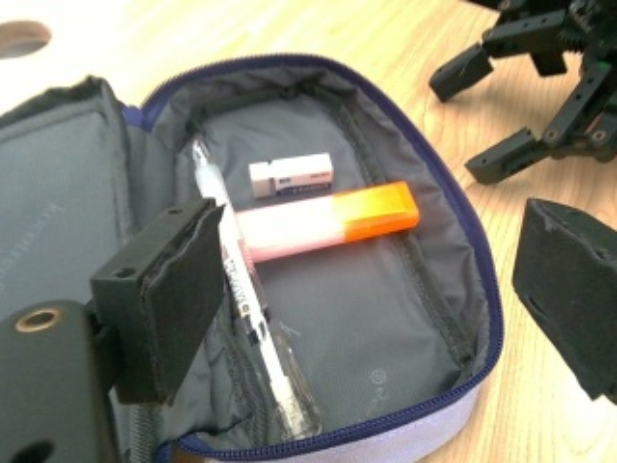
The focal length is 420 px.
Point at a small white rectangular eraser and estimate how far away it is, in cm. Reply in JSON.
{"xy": [288, 176], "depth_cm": 21.7}
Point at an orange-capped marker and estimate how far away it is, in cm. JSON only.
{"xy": [288, 228], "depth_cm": 19.4}
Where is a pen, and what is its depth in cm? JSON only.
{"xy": [290, 390], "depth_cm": 15.9}
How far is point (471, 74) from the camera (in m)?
0.28
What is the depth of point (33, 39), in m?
0.31
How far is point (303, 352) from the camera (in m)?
0.18
